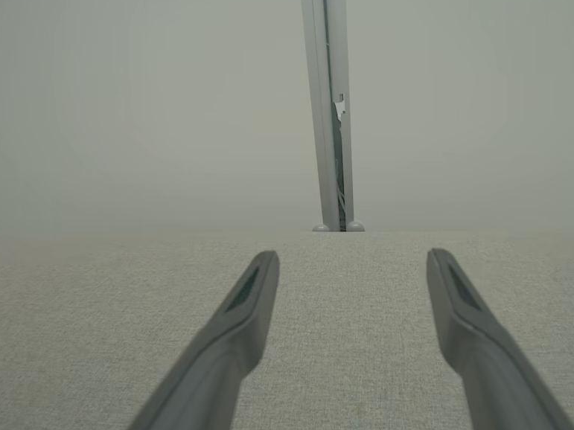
What's the z-distance of point (x=219, y=367) from the camera?
A: 4.6 in B: 7.5 in C: 2.8 in
-> C
I want to know how far point (x=419, y=204) is from the camera.
A: 44.8 in B: 28.6 in
-> B
Depth estimate for point (x=565, y=92), please.
A: 22.7 in B: 43.8 in
-> A
Give me the range from the camera to point (x=73, y=300).
A: 22.8 in B: 15.1 in
-> B
Would point (x=178, y=158) be farther from the viewpoint than point (x=263, y=395)?
A: No B: Yes
-> B
Distance from camera to point (x=190, y=226): does it exceed 20 in?
A: Yes B: No
-> A
